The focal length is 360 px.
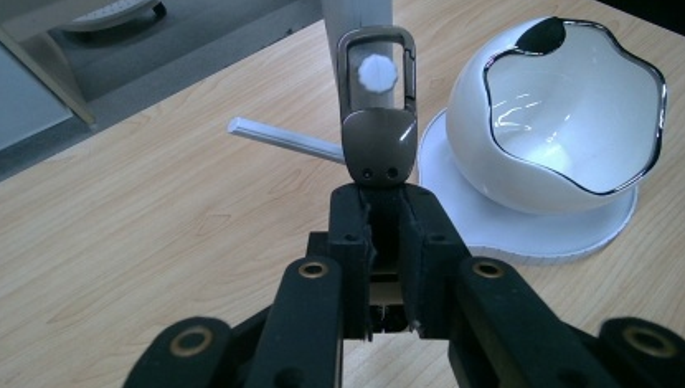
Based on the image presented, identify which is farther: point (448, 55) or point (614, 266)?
point (448, 55)

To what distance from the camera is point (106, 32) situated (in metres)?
1.616

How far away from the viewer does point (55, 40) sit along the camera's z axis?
1.621m

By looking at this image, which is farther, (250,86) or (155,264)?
(250,86)

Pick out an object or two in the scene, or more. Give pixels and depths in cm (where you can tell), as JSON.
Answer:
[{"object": "white peg", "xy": [377, 73]}, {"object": "glossy white wavy-rimmed bowl", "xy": [563, 136], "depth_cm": 28.3}, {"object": "dark bronze metal carabiner clip", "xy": [377, 119], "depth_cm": 11.1}]

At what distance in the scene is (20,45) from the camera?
1067 mm

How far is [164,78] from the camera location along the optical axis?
1.395 m

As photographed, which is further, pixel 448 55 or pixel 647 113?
pixel 448 55

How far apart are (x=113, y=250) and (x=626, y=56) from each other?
416 millimetres

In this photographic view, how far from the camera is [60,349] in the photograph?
0.862 feet

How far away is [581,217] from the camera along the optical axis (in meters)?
0.260

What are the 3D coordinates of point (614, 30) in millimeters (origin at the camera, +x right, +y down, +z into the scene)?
(297, -178, 386)

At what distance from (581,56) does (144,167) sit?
385 mm

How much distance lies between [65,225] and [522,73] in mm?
407

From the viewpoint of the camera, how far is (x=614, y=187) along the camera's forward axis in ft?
0.725

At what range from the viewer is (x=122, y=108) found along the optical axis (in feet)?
4.351

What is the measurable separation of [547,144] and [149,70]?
1548mm

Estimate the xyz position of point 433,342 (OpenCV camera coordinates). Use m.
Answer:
(0.061, 0.100, 0.239)
